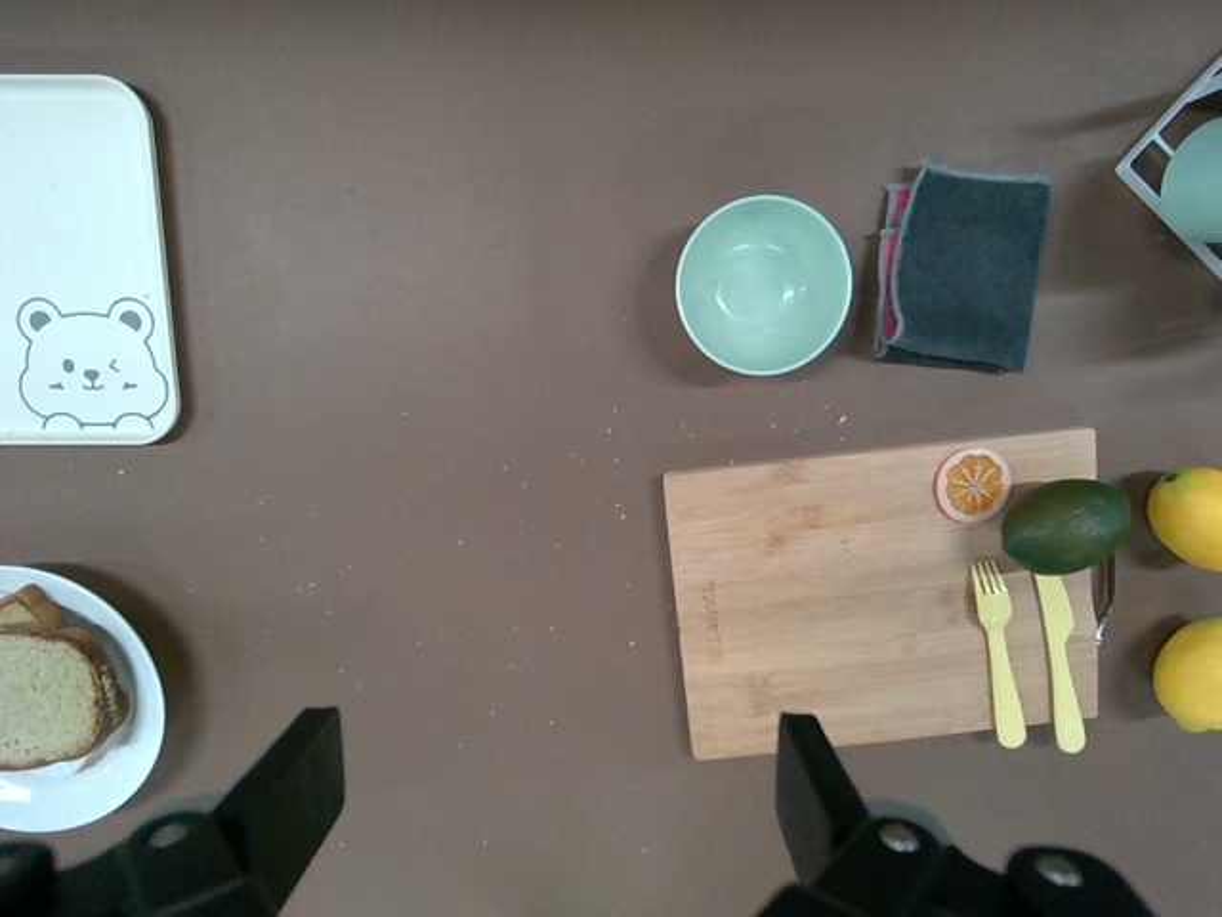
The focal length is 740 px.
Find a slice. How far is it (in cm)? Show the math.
Pixel: (974, 482)
Edge pixels: (934, 485), (1011, 485)
Apparent span = 1011 − 934 = 77 px
Physical span ≈ 5.8 cm
Distance from the camera = focal length × physical span ÷ apparent span = 740 × 5.8 ÷ 77 = 55.7 cm
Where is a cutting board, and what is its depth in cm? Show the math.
Pixel: (825, 602)
Edge pixels: (878, 451), (908, 738)
Apparent span = √((908 − 878)² + (738 − 451)²) = 289 px
Physical span ≈ 23.7 cm
Distance from the camera = focal length × physical span ÷ apparent span = 740 × 23.7 ÷ 289 = 60.7 cm
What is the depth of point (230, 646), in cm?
60.9
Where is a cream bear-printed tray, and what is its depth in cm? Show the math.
Pixel: (86, 329)
Edge pixels: (89, 75), (89, 444)
Apparent span = 444 − 75 = 369 px
Physical span ≈ 27.4 cm
Distance from the camera = focal length × physical span ÷ apparent span = 740 × 27.4 ÷ 369 = 54.9 cm
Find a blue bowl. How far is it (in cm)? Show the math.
Pixel: (766, 268)
Edge pixels: (700, 349), (827, 222)
Apparent span = √((827 − 700)² + (349 − 222)²) = 180 px
Physical span ≈ 12.0 cm
Distance from the camera = focal length × physical span ÷ apparent span = 740 × 12.0 ÷ 180 = 49.3 cm
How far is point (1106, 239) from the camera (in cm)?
54.6
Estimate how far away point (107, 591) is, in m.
0.603
